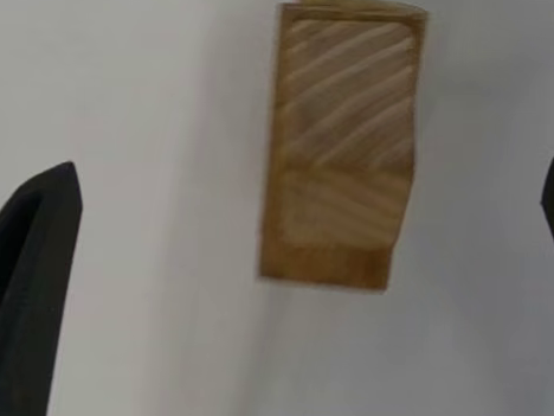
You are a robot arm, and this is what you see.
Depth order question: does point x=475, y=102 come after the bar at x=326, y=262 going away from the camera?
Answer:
Yes
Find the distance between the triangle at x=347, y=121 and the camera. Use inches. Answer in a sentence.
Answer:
From the lens, the triangle at x=347, y=121 is about 6.0in away.
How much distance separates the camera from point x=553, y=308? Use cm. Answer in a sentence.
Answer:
From the lens, point x=553, y=308 is about 21.6cm away.
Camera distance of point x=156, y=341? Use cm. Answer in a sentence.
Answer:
Along the camera's viewing axis, point x=156, y=341 is 22.4cm out.
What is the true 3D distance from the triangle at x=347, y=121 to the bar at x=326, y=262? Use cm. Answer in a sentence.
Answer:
The direct distance between the triangle at x=347, y=121 and the bar at x=326, y=262 works out to 3.2cm.
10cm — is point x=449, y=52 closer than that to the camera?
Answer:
No
